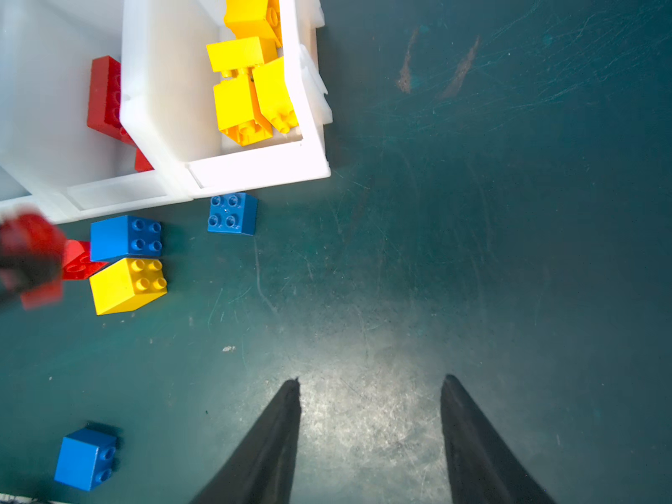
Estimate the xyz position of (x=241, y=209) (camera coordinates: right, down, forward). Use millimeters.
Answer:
(-77, -34, 244)

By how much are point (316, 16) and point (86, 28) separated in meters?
0.220

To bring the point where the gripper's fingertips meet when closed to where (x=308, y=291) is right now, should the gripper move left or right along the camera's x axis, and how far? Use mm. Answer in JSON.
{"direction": "left", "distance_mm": 30}

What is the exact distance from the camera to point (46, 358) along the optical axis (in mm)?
309

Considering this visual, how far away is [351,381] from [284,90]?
8.69 inches

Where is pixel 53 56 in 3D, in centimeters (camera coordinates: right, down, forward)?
(-24.2, -15.8, 26.0)

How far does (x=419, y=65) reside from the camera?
0.744 feet

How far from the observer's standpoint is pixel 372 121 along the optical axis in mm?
235

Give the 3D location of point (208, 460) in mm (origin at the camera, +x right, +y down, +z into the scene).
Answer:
(-102, 158, 254)

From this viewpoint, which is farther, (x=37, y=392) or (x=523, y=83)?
(x=37, y=392)

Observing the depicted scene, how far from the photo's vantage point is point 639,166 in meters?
0.176

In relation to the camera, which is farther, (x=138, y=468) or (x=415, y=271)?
(x=138, y=468)

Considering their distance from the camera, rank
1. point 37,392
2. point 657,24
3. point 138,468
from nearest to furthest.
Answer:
point 657,24
point 138,468
point 37,392

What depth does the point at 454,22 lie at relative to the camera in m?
0.221

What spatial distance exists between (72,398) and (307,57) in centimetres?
35.1

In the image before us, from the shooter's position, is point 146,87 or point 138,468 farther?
point 138,468

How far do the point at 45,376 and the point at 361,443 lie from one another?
308mm

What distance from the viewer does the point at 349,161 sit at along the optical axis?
0.238 m

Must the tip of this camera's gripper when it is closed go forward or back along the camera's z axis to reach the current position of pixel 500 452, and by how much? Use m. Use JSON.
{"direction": "back", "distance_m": 0.034}

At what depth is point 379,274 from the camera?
22.4 centimetres

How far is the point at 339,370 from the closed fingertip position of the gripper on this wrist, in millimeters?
138

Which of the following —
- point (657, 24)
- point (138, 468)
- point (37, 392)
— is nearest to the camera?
point (657, 24)

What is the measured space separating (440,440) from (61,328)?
1.174 feet

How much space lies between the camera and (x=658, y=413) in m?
0.167

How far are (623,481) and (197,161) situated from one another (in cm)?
35.4

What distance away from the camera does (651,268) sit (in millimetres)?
171

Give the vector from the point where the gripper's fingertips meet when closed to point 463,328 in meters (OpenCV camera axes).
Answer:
(0.086, 0.008, 0.107)
